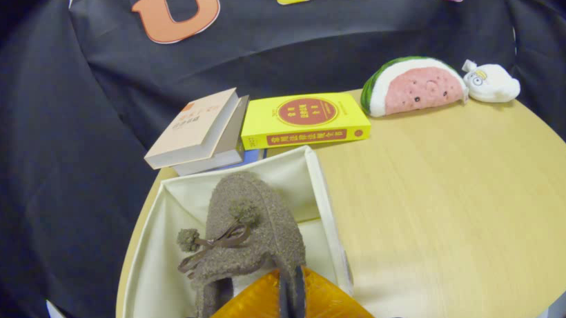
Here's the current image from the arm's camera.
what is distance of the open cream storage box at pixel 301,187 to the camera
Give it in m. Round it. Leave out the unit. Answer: 0.24
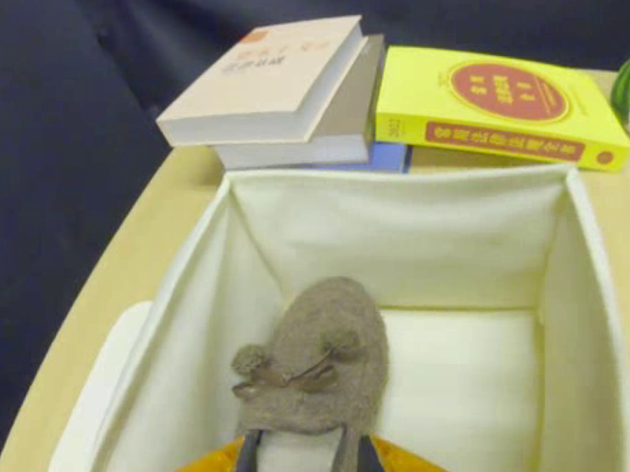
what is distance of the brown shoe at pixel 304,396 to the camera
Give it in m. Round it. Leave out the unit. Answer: 0.23
